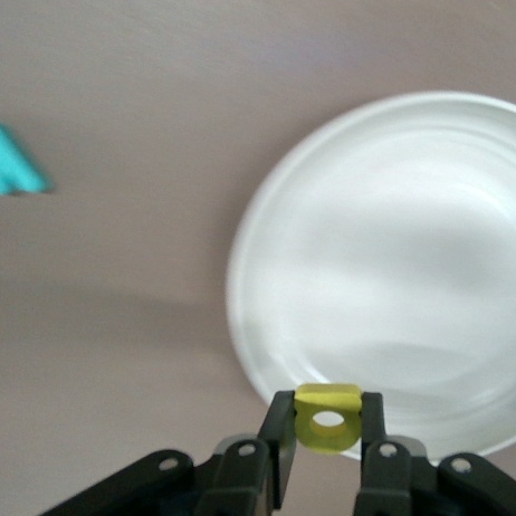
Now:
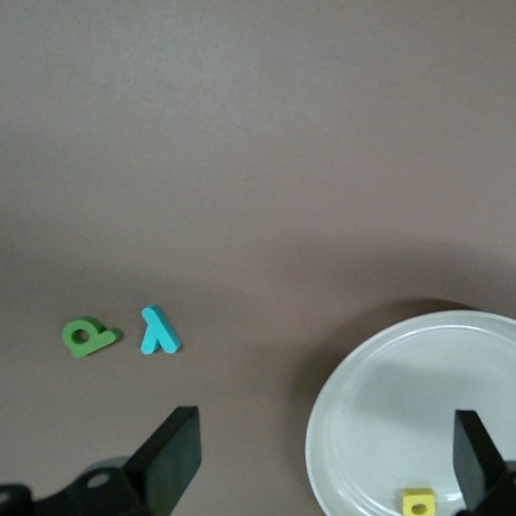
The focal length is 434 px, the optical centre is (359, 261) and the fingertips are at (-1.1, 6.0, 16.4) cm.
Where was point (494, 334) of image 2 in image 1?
[487, 142]
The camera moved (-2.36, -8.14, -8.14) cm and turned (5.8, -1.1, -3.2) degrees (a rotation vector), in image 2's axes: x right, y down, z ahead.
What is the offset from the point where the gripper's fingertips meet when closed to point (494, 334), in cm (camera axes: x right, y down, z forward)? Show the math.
Same point in image 1: (487, 142)
Lens distortion: small
Without the rotation = (487, 142) rotated by (-5.8, 1.1, 3.2) degrees = (498, 195)
Parallax in y = 195 − 334 = -139 px
Pixels from centre = 195 − 261 = -66 px
Depth = (focal length × move down − pixels from centre × move ahead) ÷ parallax = (434 × (-8.14) − (-66) × (-8.14)) ÷ (-139) = (-3532.76 − 537.24) ÷ (-139) = -4070 ÷ (-139) = 29.3 cm
Right of the camera = (x − centre x) × depth ÷ focal length = (494 − 359) × 29.3 ÷ 434 = 9.1 cm
Down from the camera = (y − centre y) × depth ÷ focal length = (334 − 261) × 29.3 ÷ 434 = 4.9 cm
From the fingertips = (right, down, depth) − fingertips = (9.1, 4.9, 29.3) − (-1.1, 6.0, 16.4) = (10.2, -1.1, 12.9) cm
Between the fingers? no
